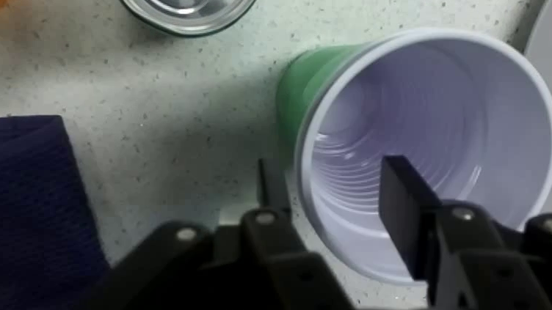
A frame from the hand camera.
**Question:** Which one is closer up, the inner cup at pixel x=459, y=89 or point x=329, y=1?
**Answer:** the inner cup at pixel x=459, y=89

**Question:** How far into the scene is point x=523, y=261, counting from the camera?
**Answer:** approximately 4 in

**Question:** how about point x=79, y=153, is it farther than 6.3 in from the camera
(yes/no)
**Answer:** yes

